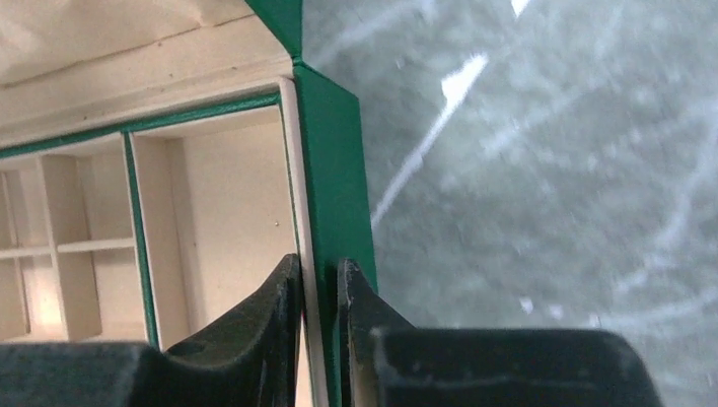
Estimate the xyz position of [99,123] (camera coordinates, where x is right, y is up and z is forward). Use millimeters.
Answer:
(-96, 30, 159)

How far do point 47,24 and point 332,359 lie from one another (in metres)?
0.14

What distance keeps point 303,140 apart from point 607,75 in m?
0.12

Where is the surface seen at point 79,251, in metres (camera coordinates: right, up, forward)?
(-0.122, -0.021, 0.186)

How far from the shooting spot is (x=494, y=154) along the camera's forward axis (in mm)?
177

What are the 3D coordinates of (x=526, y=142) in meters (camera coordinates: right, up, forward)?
(0.065, 0.023, 0.173)

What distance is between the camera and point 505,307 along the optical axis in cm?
17.8

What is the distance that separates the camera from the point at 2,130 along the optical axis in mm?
179

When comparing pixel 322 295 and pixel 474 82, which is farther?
pixel 474 82

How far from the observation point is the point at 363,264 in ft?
0.58

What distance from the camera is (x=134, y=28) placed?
0.14 m

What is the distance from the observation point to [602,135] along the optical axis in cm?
16.5

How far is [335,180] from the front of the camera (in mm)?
153

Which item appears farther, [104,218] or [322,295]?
[104,218]

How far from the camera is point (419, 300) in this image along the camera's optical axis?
0.617 feet

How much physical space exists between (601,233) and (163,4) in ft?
0.56

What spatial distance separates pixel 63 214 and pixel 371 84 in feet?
0.47

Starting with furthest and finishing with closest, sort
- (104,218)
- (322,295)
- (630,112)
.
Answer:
(104,218)
(630,112)
(322,295)

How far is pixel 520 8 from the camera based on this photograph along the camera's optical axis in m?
0.17

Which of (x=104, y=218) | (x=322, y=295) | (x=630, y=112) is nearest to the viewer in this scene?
(x=322, y=295)

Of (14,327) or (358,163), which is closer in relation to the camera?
(358,163)

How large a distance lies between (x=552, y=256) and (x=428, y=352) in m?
0.16

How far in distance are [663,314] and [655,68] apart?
0.09 meters
